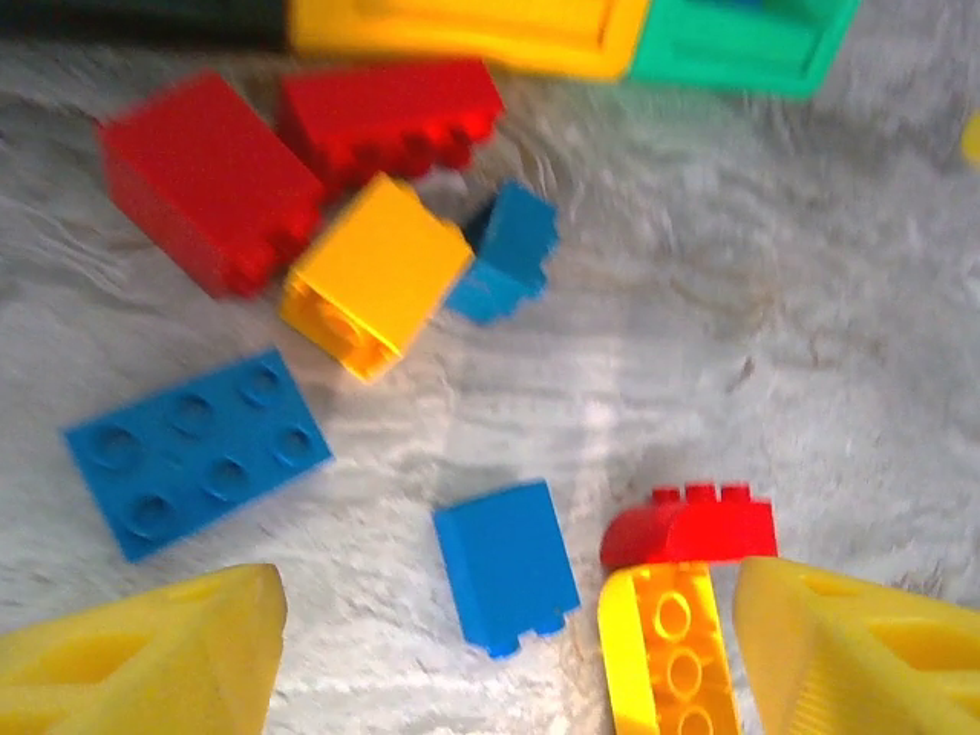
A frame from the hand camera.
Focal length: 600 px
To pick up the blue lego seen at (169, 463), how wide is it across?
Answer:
about 31 mm
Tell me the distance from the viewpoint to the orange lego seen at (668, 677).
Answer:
about 171 mm
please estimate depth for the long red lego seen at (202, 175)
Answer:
about 137 mm
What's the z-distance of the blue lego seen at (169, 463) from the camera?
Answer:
about 130 mm
